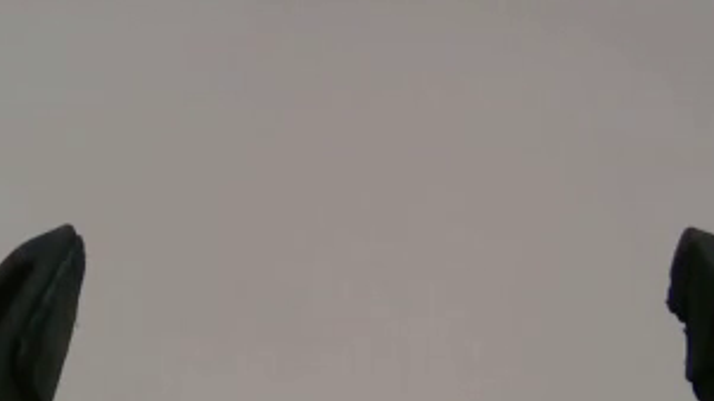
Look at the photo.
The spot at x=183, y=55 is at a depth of 58.9 centimetres.
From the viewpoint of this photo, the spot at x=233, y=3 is 65.6 centimetres away.
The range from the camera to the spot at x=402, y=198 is 45.7 centimetres.
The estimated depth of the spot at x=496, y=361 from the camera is 36.3 centimetres.
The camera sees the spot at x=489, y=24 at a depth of 62.4 centimetres.
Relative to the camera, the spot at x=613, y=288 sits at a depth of 40.2 centimetres.
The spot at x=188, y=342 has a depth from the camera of 36.9 centimetres.
